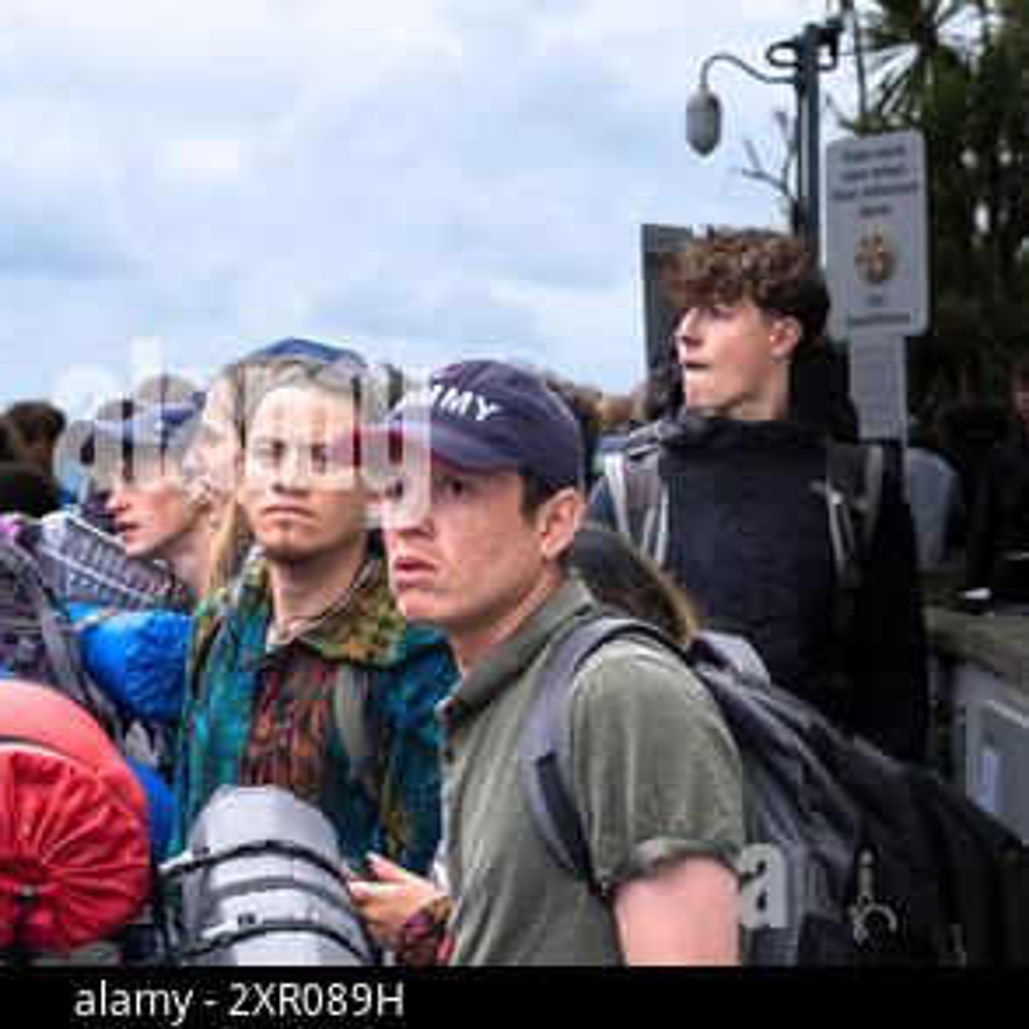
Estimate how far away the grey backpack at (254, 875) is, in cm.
330.9
